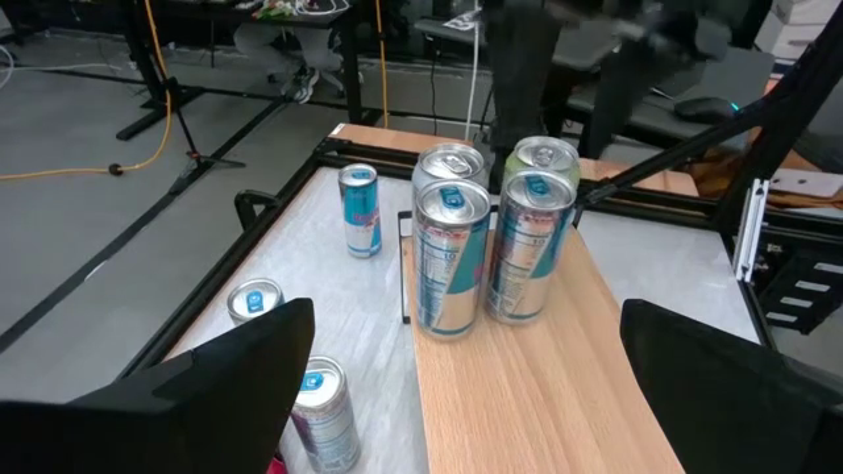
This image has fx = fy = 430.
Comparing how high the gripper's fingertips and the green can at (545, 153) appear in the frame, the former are lower.
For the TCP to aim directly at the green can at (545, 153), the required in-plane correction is 3.4 in right and 0.2 in up.
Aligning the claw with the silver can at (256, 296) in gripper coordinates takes 7.0 in left and 5.5 in down.
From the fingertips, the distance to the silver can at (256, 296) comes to 14.1 in.
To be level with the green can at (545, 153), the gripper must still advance 9.8 in.
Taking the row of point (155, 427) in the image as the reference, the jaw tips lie above it.
